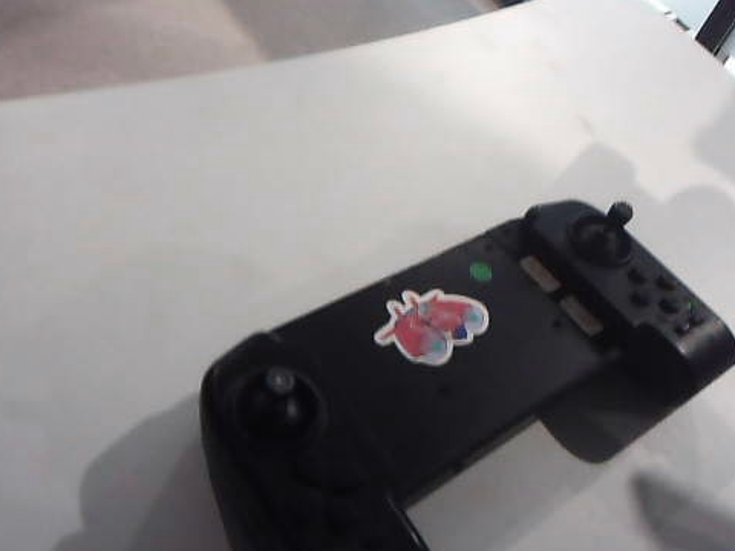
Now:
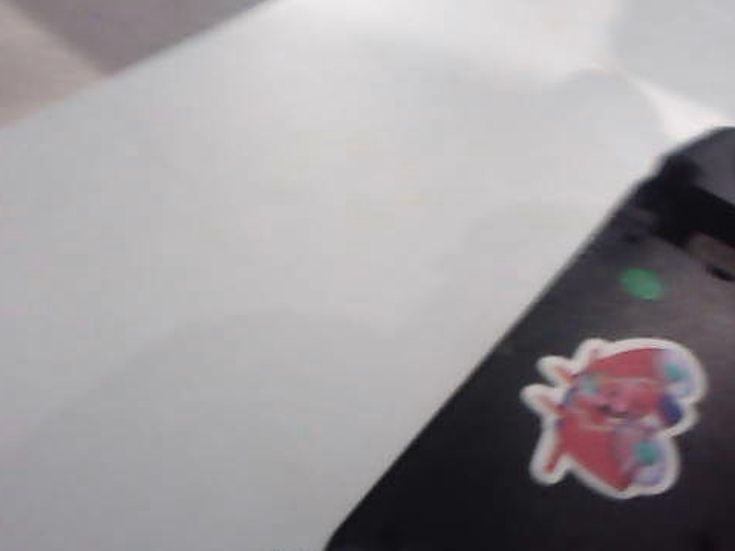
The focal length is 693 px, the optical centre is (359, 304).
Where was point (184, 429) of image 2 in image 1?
[290, 212]
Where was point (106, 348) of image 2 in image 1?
[267, 171]
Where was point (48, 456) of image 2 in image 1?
[231, 202]
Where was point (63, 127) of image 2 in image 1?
[275, 74]
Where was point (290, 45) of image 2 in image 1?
[407, 63]
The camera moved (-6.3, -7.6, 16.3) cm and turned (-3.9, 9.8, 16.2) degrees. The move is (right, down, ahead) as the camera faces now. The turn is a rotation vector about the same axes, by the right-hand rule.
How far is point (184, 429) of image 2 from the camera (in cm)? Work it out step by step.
In image 1: (290, 212)
Lens distortion: small
With the camera's turn undone = (290, 212) rotated by (3.9, -9.8, -16.2) degrees = (136, 201)
Parallax in y = 201 - 429 = -228 px
Pixels from centre = 201 - 304 = -103 px
Depth = (focal length * move down - pixels from centre * move ahead) / parallax = (693 * (-7.6) - (-103) * 16.3) / (-228) = (-5266.8 - (-1678.9)) / (-228) = -3587.9 / (-228) = 15.7 cm
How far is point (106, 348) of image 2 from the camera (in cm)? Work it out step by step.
In image 1: (267, 171)
Lens distortion: small
With the camera's turn undone = (267, 171) rotated by (3.9, -9.8, -16.2) degrees = (99, 165)
Parallax in y = 165 - 348 = -183 px
Pixels from centre = 165 - 304 = -139 px
Depth = (focal length * move down - pixels from centre * move ahead) / parallax = (693 * (-7.6) - (-139) * 16.3) / (-183) = (-5266.8 - (-2265.7)) / (-183) = -3001.1 / (-183) = 16.4 cm
